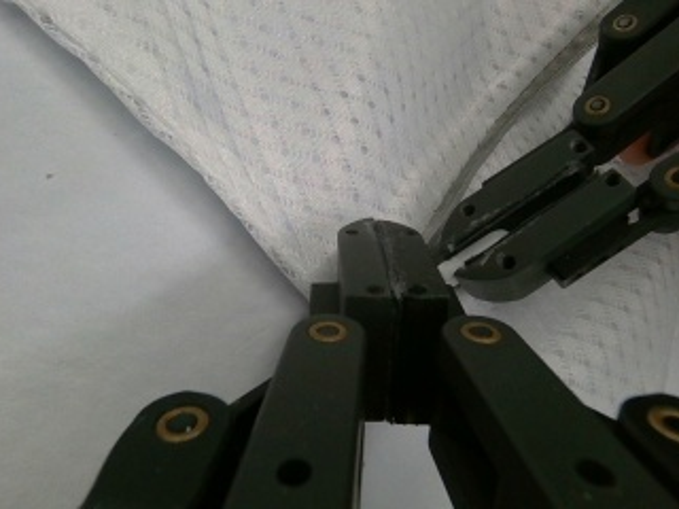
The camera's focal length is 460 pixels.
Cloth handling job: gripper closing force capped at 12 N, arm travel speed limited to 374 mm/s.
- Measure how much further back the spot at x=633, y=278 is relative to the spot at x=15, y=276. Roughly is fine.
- 65 mm
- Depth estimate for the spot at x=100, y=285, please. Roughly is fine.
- 90 mm
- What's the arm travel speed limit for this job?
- The arm travel speed is limited to 374 mm/s.
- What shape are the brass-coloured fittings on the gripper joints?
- Round rings
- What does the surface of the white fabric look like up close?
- It has a mesh-like weave with rows of small dimples or holes.
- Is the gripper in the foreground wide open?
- No, its jaws are closed together.
